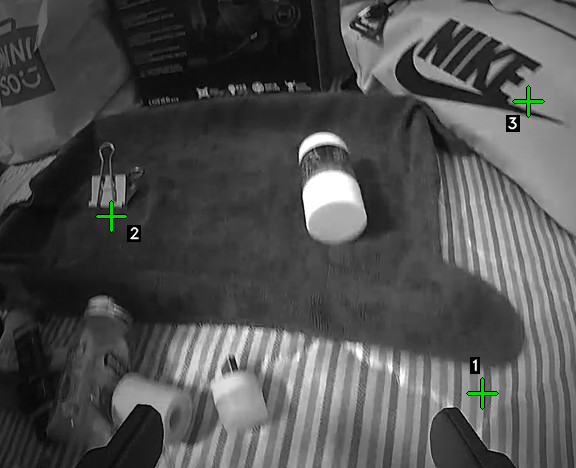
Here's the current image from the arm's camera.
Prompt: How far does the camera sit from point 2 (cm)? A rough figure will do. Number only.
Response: 30

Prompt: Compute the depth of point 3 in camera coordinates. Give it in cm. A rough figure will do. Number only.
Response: 21

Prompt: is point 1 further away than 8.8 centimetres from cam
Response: yep

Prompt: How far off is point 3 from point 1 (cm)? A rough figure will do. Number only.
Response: 18

